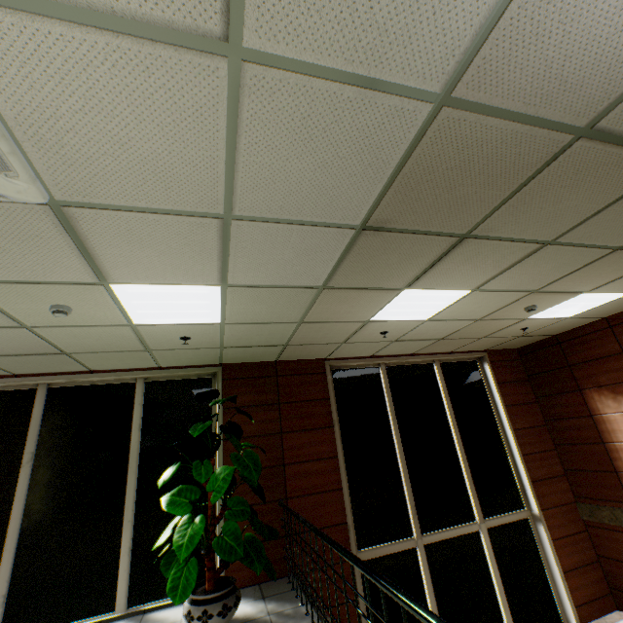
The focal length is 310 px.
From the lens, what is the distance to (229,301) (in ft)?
10.9

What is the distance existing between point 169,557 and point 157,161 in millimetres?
4199

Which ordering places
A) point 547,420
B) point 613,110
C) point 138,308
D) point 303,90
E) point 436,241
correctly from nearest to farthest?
point 303,90 → point 613,110 → point 436,241 → point 138,308 → point 547,420

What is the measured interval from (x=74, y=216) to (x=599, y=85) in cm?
303

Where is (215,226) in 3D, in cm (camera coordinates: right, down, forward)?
(-68, -60, 221)

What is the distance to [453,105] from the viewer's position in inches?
63.0

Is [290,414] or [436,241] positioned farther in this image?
[290,414]

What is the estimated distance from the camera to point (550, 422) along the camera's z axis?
22.7 ft

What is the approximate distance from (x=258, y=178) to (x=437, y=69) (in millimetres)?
1042

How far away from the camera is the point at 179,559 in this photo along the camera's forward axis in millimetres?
3256

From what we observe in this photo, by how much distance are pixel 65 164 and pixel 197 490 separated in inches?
142

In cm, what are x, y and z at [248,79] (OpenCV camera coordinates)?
(-27, -101, 136)

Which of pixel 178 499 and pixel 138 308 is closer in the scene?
pixel 138 308

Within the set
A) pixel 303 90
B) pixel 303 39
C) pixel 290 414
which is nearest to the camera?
pixel 303 39

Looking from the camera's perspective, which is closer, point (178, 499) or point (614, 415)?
point (178, 499)

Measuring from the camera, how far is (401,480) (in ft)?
19.2

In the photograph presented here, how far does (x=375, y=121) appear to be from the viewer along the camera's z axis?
5.29 feet

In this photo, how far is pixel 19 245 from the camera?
2146 mm

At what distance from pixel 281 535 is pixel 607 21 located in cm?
614

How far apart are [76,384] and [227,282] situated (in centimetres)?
393

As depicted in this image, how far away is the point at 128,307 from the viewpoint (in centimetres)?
317

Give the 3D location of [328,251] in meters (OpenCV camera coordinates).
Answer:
(0.15, -0.52, 2.68)

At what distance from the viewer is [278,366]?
5.91m
